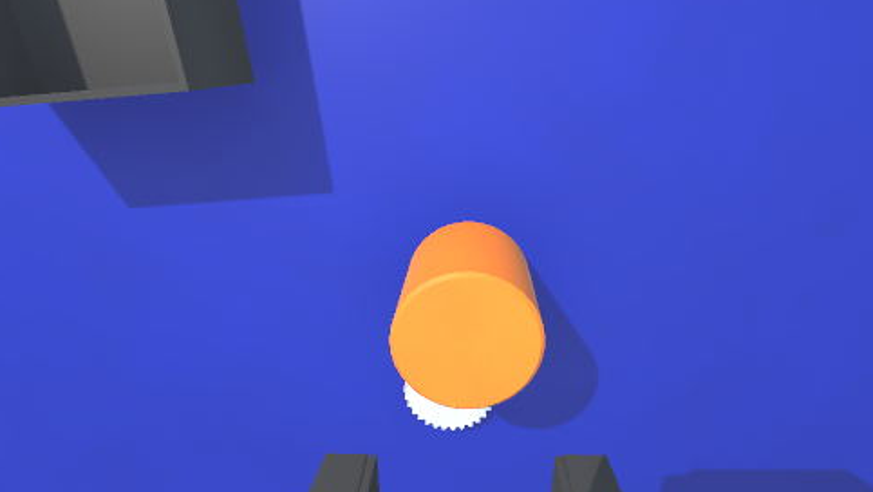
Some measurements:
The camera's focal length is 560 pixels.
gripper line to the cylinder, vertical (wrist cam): Up by 0.6cm.
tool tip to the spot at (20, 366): 26.1cm.
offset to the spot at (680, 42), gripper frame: Right by 8.1cm, up by 9.1cm, forward by 13.3cm.
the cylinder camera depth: 18.9cm.
